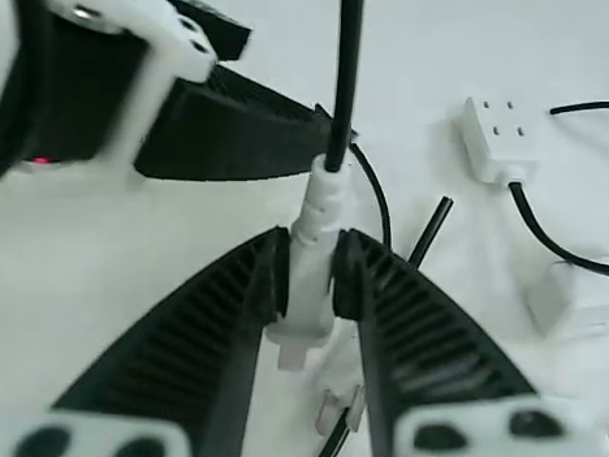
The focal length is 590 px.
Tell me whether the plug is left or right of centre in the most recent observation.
right
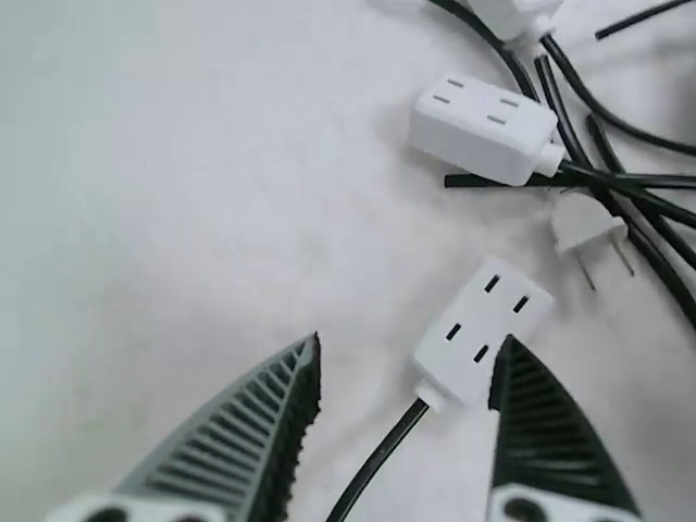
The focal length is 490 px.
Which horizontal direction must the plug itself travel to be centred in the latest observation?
left
